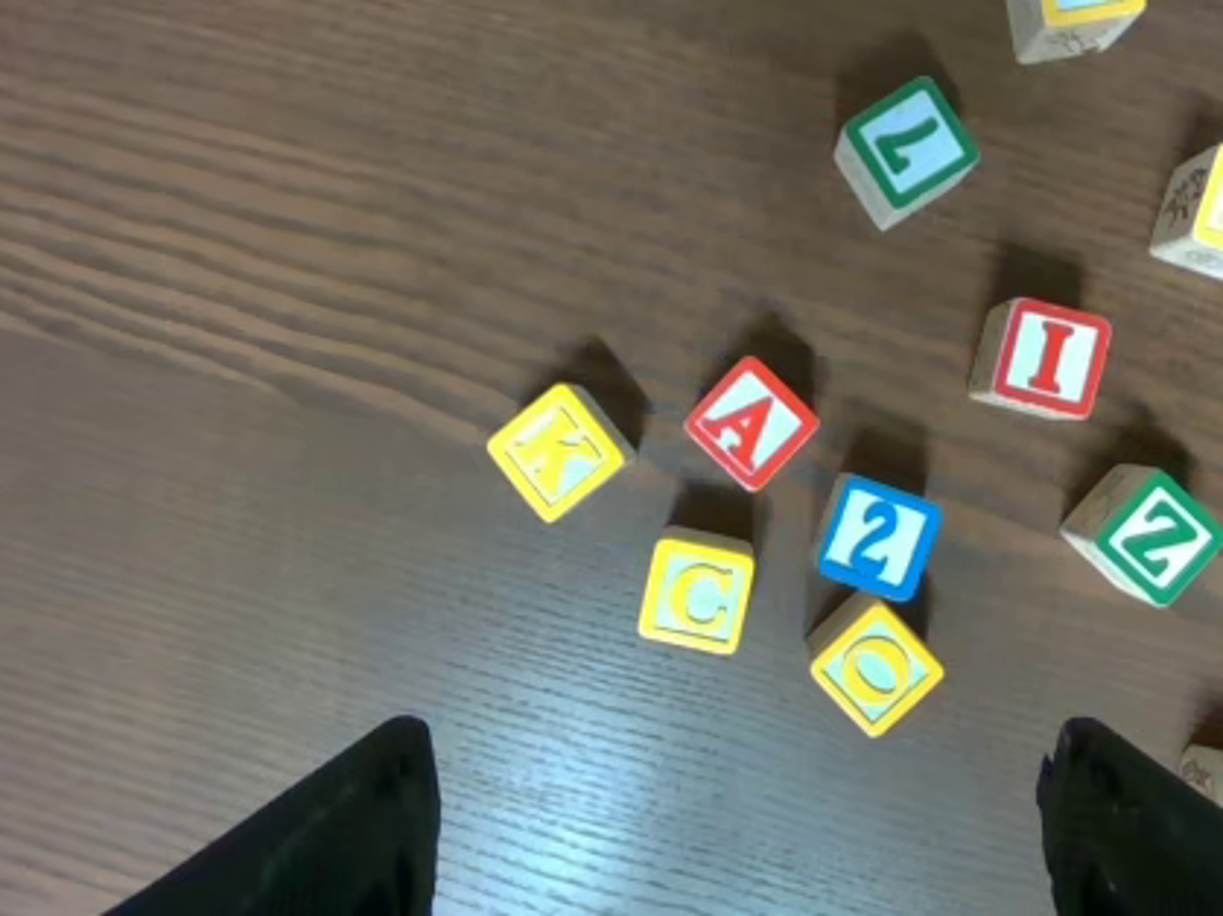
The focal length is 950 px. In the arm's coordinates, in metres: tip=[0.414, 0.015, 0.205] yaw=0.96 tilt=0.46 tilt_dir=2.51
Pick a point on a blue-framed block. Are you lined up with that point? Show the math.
Blue-framed block: pixel (885, 573)
Spot straight below the gripper: (722, 559)
Gap right in the image: about 0.048 m
Gap up in the image: about -0.003 m
Image right, in the arm's axes = (cos(yaw), sin(yaw)) = (cos(0.96), sin(0.96)) = (0.574, 0.819)
Image up, in the arm's axes = (-sin(yaw), cos(yaw)) = (-0.819, 0.574)
Move = gap right * image right + gap up * image up = 0.048 * (0.574, 0.819) + (-0.003) * (-0.819, 0.574) = (0.030, 0.038) m
Goal = tip + move = (0.414, 0.015) + (0.030, 0.038) = (0.444, 0.053) m
Distance to move = sqrt(0.030^2 + 0.038^2) = 0.048 m
Lined up (within 0.02 m)? 0.048 >= 0.02, so no
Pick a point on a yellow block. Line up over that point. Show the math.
Yellow block: pixel (699, 593)
Spot straight below the gripper: (722, 559)
Gap right in the image: about -0.007 m
Gap up in the image: about -0.010 m
Image right, in the arm's axes = (cos(yaw), sin(yaw)) = (cos(0.96), sin(0.96)) = (0.574, 0.819)
Image up, in the arm's axes = (-sin(yaw), cos(yaw)) = (-0.819, 0.574)
Move = gap right * image right + gap up * image up = -0.007 * (0.574, 0.819) + (-0.010) * (-0.819, 0.574) = (0.004, -0.011) m
Goal = tip + move = (0.414, 0.015) + (0.004, -0.011) = (0.418, 0.004) m
Distance to move = sqrt(0.004^2 + (-0.011)^2) = 0.012 m
Lined up already (within 0.02 m)? 0.012 < 0.02, so yes
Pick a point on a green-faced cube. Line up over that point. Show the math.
Green-faced cube: pixel (906, 156)
Spot straight below the gripper: (722, 559)
Gap right in the image: about 0.052 m
Gap up in the image: about 0.117 m
Image right, in the arm's axes = (cos(yaw), sin(yaw)) = (cos(0.96), sin(0.96)) = (0.574, 0.819)
Image up, in the arm's axes = (-sin(yaw), cos(yaw)) = (-0.819, 0.574)
Move = gap right * image right + gap up * image up = 0.052 * (0.574, 0.819) + 0.117 * (-0.819, 0.574) = (-0.066, 0.110) m
Goal = tip + move = (0.414, 0.015) + (-0.066, 0.110) = (0.348, 0.125) m
Distance to move = sqrt((-0.066)^2 + 0.110^2) = 0.128 m
Lined up already (within 0.02 m)? 0.128 >= 0.02, so no
